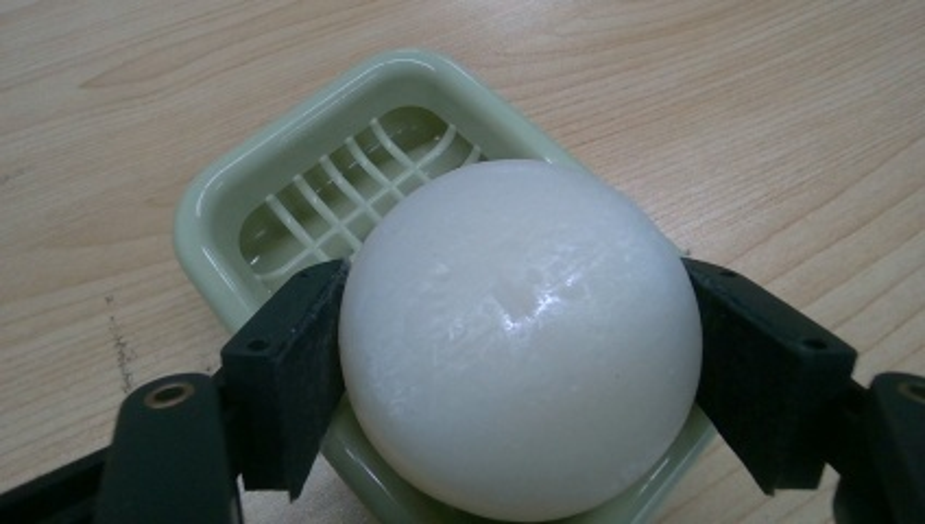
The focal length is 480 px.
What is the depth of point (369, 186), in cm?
13.1
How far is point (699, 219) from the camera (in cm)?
14.7
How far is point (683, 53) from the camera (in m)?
0.171
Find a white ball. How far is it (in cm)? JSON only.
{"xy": [522, 317], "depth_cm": 6.9}
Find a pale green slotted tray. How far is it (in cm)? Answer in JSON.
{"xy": [280, 210], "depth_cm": 12.6}
